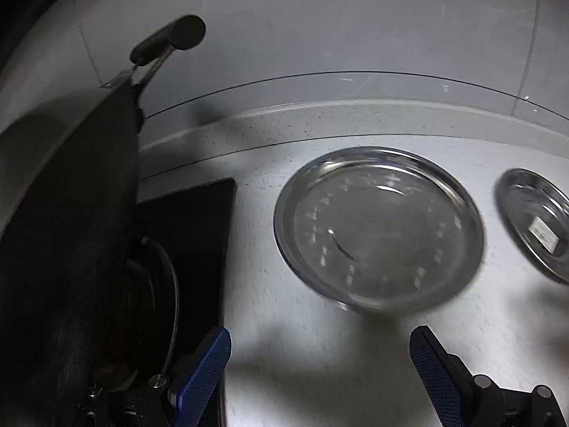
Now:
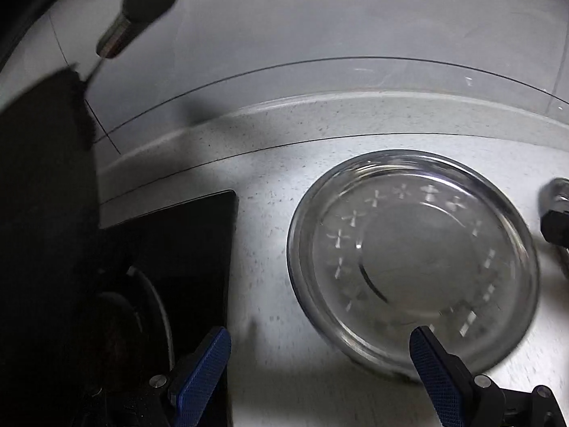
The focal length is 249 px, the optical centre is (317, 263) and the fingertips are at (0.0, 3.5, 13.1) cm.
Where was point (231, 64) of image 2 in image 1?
[235, 75]
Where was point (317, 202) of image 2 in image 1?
[298, 187]
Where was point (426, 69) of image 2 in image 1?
[395, 80]
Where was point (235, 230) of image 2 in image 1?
[234, 209]
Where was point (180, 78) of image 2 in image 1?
[193, 85]
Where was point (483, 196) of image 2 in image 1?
[438, 181]
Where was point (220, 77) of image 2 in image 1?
[226, 87]
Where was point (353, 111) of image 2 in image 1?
[332, 116]
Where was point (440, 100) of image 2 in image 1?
[408, 105]
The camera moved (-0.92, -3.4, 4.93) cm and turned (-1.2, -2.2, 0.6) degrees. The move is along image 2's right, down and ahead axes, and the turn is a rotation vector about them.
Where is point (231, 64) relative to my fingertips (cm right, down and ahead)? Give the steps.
In image 1: (235, 75)
Lens distortion: too large to triangulate
Depth ~ 16.9 cm
Right of the camera ~ -8.2 cm
Down from the camera ~ -18.9 cm
Offset = (right, down, depth) - fingertips = (-8.2, -18.9, 16.9) - (0.0, 3.5, 13.1) = (-8.2, -22.4, 3.8) cm
Between the fingers? no
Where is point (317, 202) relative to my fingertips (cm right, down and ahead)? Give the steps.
In image 1: (298, 187)
Lens distortion: too large to triangulate
Depth ~ 18.5 cm
Right of the camera = (x - centre x) * depth / focal length = (317 - 317) * 18.5 / 249 = 0.0 cm
Down from the camera = (y - centre y) * depth / focal length = (202 - 263) * 18.5 / 249 = -4.5 cm
Offset = (right, down, depth) - fingertips = (0.0, -4.5, 18.5) - (0.0, 3.5, 13.1) = (0.0, -8.0, 5.4) cm
Between the fingers? no
